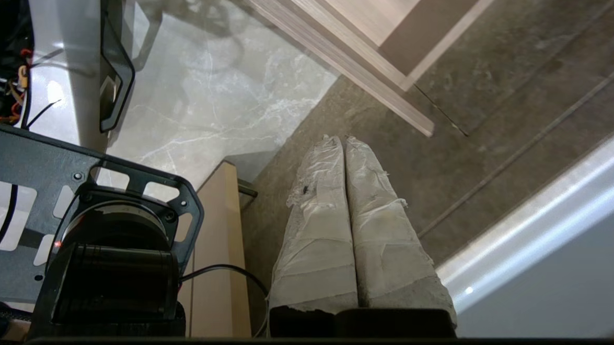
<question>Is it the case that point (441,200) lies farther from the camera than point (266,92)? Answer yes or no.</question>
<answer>No.</answer>
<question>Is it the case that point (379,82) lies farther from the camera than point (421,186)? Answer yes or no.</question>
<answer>No.</answer>
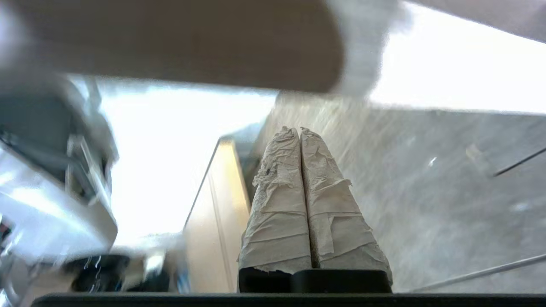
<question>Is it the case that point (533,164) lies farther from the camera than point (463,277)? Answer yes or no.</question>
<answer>No.</answer>
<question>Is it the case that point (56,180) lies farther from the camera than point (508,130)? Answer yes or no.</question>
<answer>Yes.</answer>
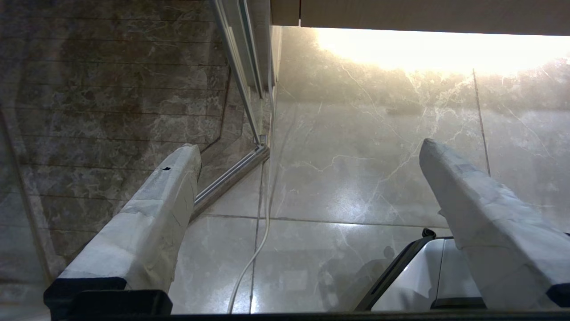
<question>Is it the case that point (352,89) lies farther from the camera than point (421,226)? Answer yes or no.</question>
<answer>Yes.</answer>
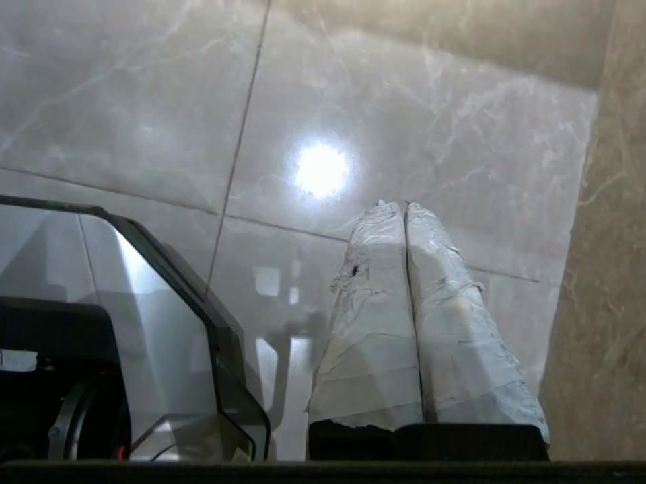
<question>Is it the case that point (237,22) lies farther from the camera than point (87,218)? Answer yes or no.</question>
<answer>Yes.</answer>
